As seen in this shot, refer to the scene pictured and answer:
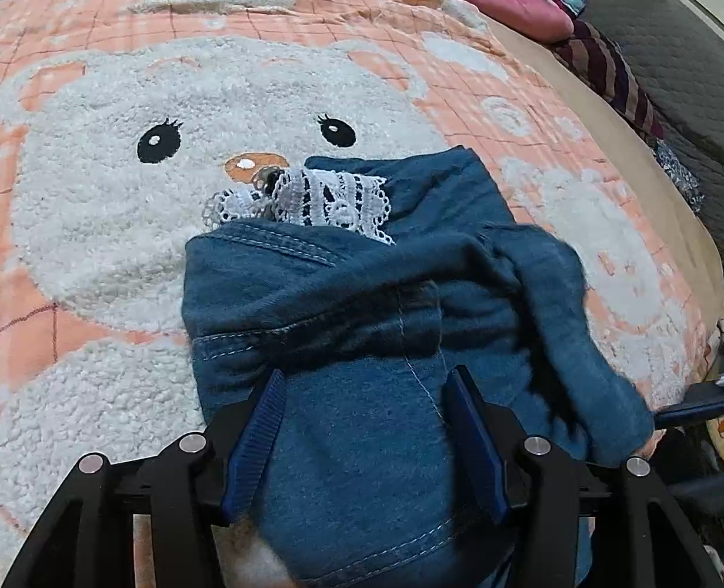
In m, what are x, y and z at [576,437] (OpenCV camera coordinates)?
(0.082, 0.056, 0.113)

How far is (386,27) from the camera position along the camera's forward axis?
0.337 meters

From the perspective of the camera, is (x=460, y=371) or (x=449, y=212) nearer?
(x=460, y=371)

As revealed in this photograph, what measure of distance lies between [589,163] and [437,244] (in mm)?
420

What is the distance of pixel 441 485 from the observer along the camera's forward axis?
0.097 meters

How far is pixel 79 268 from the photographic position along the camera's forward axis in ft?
0.393

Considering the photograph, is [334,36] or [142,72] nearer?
[142,72]

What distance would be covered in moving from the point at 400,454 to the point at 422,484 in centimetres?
1.2

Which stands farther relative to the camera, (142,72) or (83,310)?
(142,72)

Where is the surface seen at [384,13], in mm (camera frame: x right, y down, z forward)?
(28, -344, 345)

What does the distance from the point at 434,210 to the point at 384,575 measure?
6.63 inches

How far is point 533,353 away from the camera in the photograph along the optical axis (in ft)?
0.441

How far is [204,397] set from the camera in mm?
109

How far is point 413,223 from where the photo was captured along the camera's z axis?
0.181m

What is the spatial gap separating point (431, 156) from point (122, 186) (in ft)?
0.560

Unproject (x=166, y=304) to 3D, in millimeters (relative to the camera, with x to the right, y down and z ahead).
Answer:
(-79, 4, 131)

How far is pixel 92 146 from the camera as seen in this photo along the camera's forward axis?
145 mm

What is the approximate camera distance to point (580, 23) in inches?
33.67

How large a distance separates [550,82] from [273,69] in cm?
58.0

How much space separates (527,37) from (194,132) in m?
1.024

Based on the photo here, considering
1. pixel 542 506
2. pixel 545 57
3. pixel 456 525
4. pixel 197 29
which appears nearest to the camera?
pixel 542 506

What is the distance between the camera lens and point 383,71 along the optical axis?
0.928 ft

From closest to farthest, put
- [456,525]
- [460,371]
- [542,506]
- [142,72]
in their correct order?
[542,506] < [456,525] < [460,371] < [142,72]
